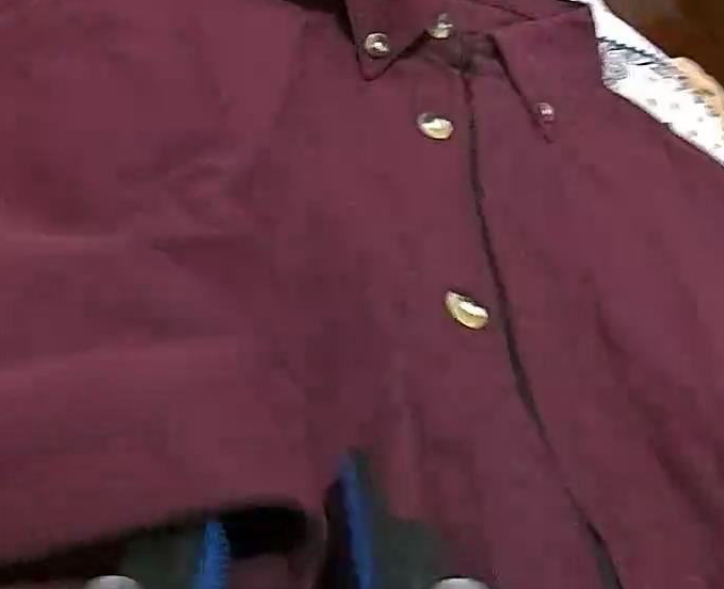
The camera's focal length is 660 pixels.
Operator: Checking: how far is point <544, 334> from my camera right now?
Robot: 0.18 m
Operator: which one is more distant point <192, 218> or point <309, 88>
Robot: point <309, 88>
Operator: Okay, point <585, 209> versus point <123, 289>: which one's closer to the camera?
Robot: point <123, 289>
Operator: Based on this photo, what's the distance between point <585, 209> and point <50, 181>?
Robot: 0.20 m
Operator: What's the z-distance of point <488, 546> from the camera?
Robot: 0.12 m
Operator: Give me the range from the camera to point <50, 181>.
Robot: 0.16 m
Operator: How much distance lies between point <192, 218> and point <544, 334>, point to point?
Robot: 0.10 m
